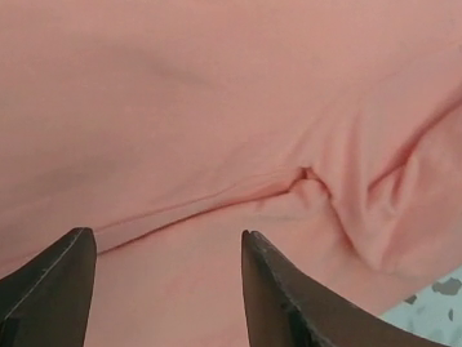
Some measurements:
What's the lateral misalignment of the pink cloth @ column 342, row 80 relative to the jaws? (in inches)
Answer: 3.4 to the right
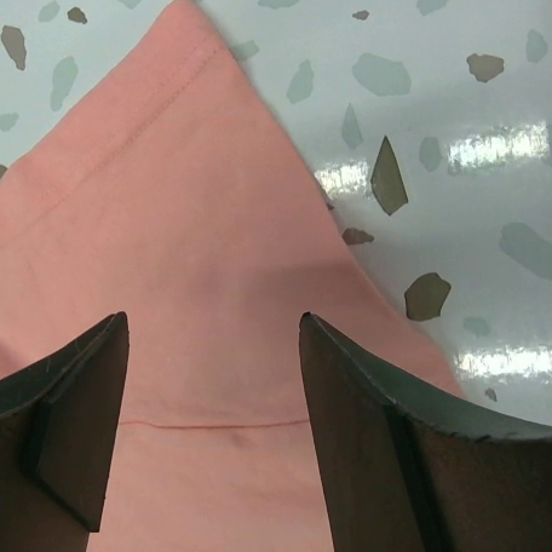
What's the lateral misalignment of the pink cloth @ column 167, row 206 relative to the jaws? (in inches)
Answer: 0.8 to the left
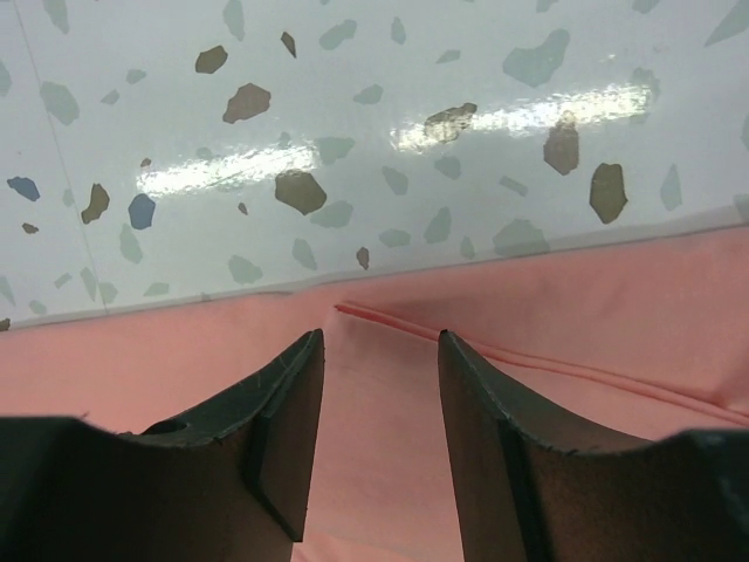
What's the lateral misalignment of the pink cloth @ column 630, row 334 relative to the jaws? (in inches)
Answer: 3.5 to the right
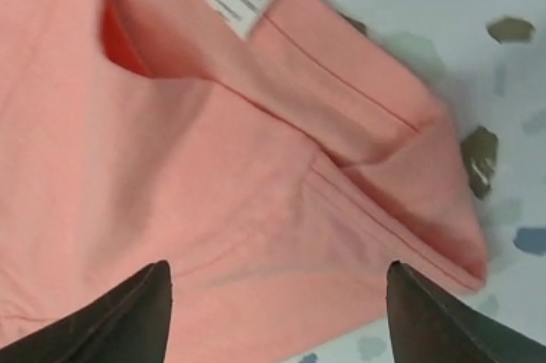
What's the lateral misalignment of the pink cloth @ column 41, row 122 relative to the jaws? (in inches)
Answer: 4.5 to the left
